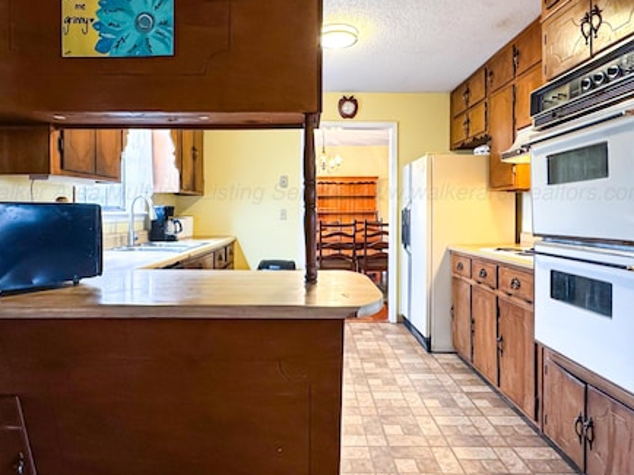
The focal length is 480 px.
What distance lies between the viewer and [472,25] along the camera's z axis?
9.48ft

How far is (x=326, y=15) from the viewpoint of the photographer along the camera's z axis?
2.67 m

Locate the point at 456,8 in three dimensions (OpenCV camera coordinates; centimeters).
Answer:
(76, -127, 260)

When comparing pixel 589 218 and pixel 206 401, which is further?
pixel 589 218

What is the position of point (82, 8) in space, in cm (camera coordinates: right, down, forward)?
(-70, -69, 131)

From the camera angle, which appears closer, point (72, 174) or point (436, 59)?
point (72, 174)

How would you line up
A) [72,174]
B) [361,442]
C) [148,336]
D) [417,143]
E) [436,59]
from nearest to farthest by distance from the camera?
[148,336] < [72,174] < [361,442] < [436,59] < [417,143]

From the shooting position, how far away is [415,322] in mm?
4228

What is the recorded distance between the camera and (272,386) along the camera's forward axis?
130 centimetres

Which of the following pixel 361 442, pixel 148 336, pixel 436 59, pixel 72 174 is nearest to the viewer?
pixel 148 336

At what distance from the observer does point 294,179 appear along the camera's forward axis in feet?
15.3

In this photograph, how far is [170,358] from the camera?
4.11ft

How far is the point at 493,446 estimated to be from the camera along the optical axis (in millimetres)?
2403

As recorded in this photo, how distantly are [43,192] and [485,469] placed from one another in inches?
88.5

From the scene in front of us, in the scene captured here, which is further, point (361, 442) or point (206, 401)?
point (361, 442)

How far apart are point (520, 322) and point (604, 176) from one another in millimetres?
1139

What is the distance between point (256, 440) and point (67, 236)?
0.77 m

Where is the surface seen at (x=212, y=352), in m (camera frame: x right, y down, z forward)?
(-0.28, 0.30, 1.26)

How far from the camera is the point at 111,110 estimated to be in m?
1.35

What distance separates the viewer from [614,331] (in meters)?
1.78

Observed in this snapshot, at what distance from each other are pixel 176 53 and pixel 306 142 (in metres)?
0.47

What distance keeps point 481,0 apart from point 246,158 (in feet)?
8.92

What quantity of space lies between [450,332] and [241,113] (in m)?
2.96
